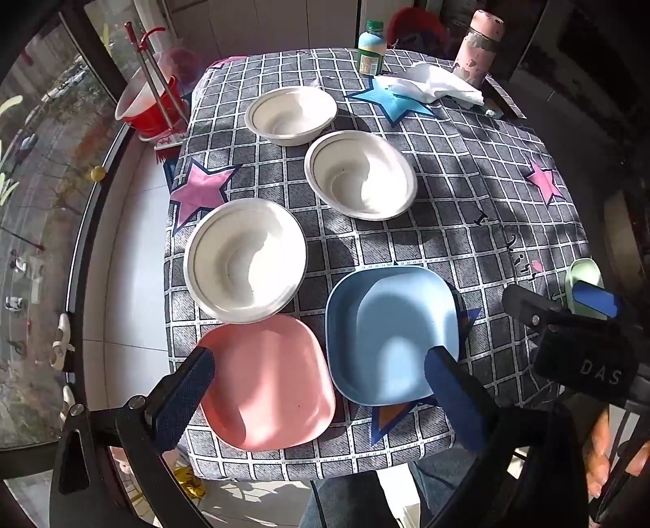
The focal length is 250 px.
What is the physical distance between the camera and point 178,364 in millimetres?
257

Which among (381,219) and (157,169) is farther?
(157,169)

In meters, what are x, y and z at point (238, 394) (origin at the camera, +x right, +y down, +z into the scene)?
(-0.094, 0.136, 0.254)

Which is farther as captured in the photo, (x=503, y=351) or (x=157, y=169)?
(x=157, y=169)

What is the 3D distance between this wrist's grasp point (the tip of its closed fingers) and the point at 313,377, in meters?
0.149

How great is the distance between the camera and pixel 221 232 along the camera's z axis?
0.905 ft

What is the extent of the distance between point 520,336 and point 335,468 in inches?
11.80

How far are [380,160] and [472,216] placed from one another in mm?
156

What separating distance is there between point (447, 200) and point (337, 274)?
19.6 cm

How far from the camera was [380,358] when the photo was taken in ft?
0.868

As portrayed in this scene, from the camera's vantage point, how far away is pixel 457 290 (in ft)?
0.935

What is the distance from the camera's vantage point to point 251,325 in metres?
0.268

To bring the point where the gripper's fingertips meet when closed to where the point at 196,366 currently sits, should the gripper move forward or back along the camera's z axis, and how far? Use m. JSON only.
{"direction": "back", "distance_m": 0.037}

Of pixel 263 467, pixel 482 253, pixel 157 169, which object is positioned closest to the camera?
pixel 263 467

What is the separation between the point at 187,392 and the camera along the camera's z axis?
83mm

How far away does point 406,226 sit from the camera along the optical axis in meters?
0.303

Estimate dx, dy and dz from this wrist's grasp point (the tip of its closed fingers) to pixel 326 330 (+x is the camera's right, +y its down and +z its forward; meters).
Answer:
(0.007, 0.019, 0.116)

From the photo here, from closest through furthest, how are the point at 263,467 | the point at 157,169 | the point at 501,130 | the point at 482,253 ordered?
the point at 263,467 < the point at 482,253 < the point at 501,130 < the point at 157,169

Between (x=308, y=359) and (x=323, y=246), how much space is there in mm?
133

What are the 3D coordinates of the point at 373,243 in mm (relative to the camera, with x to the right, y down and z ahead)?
(64, -40, 297)

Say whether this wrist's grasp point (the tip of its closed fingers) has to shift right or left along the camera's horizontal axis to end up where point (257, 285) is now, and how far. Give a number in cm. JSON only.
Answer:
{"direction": "left", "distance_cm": 7.3}

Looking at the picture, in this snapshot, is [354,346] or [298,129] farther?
[298,129]

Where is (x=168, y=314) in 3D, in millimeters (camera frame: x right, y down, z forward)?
(-193, 49, 274)

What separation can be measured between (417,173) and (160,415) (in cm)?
38.6

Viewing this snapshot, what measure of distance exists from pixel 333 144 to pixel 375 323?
228 millimetres

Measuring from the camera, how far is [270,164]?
33.2cm

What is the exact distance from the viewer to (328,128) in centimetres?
33.8
